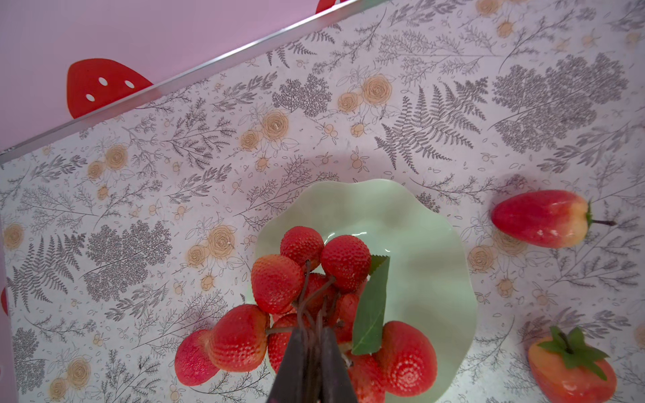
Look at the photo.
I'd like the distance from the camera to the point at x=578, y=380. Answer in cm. It's 21 cm away.
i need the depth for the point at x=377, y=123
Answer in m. It's roughly 0.30 m from the lens.
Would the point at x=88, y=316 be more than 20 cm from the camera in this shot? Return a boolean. true
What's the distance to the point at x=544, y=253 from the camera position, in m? 0.26 m from the camera.
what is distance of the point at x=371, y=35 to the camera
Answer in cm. Depth: 32 cm.
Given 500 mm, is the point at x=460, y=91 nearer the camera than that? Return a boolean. true
